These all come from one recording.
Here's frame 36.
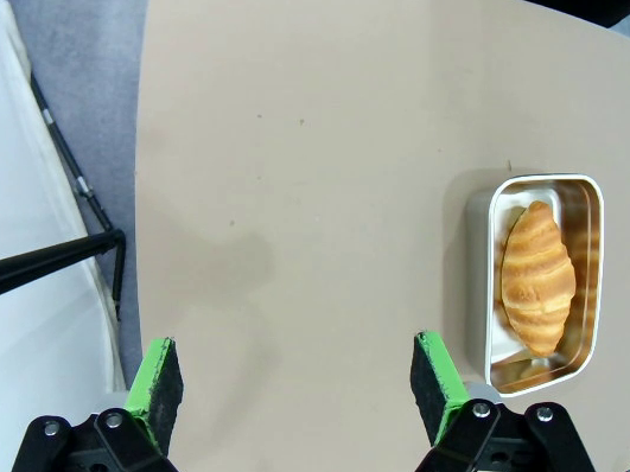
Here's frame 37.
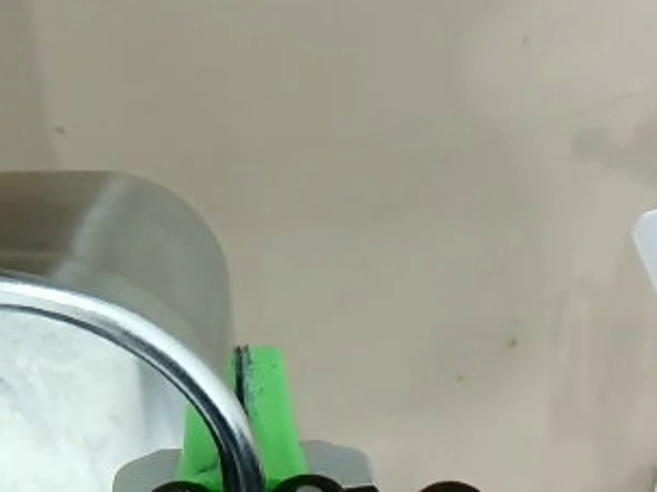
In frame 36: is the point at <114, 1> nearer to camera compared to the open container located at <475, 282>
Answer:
No
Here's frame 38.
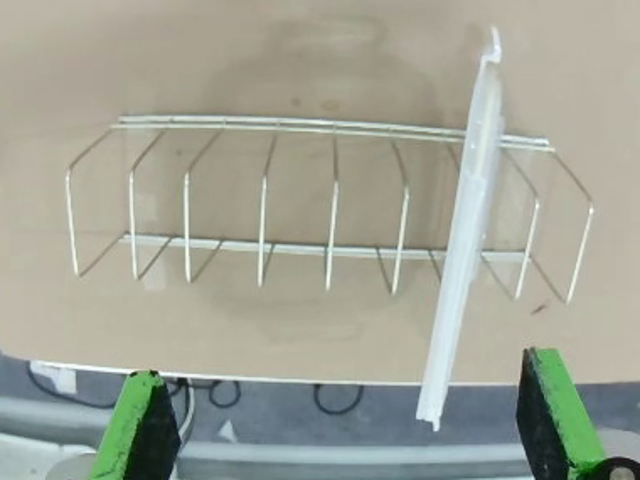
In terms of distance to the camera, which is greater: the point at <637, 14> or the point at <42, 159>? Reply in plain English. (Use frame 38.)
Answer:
It's the point at <42, 159>.
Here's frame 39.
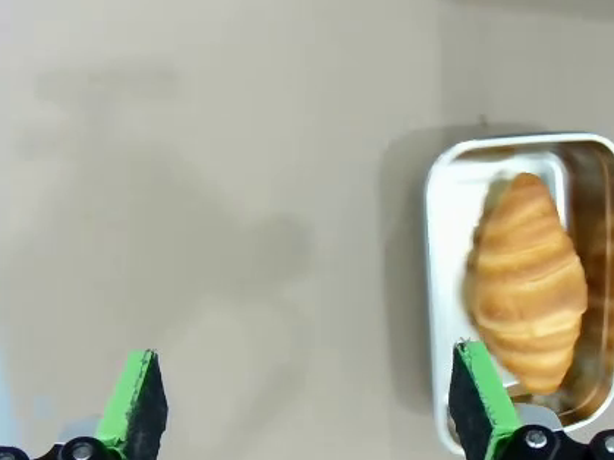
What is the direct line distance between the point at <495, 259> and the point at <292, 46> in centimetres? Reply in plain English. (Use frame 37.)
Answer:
Just about 10.8 cm.
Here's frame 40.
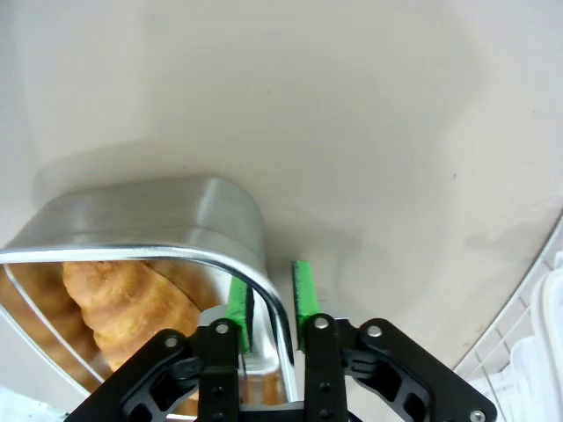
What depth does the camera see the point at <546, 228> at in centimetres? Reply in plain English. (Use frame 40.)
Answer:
13.7 cm from the camera.
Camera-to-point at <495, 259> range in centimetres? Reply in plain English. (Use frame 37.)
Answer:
28.7 cm, roughly.
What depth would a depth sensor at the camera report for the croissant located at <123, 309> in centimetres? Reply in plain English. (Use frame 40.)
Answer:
Around 13.7 cm.
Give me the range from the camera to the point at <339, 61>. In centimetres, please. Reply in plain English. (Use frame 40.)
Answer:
9.6 cm, roughly.
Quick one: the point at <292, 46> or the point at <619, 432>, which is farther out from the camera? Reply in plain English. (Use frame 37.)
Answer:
The point at <619, 432>, I'd say.
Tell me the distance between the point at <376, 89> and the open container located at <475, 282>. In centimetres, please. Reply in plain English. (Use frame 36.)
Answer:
That's roughly 18.4 cm.
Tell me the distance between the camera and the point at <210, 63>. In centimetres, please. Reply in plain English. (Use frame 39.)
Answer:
Estimated at 29.0 cm.
